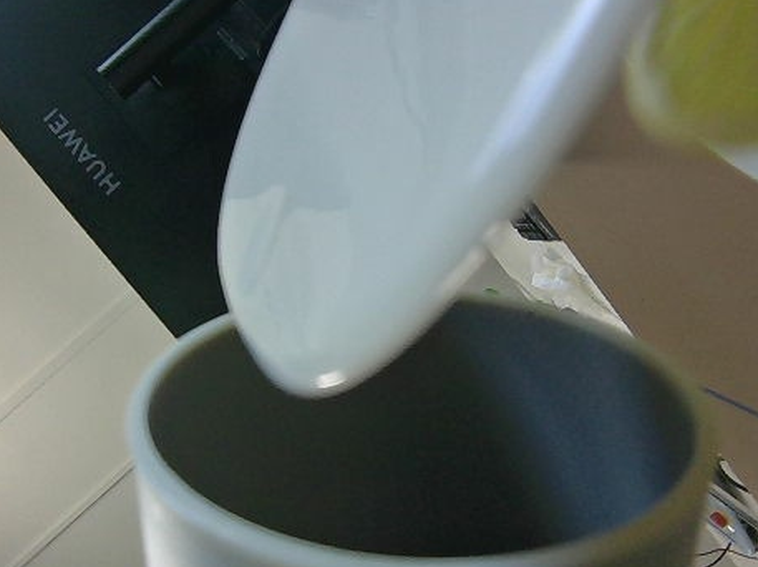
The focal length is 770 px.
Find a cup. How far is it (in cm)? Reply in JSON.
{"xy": [486, 508], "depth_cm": 14.4}
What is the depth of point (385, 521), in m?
0.145
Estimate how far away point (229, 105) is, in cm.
77.1
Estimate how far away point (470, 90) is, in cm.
8.5
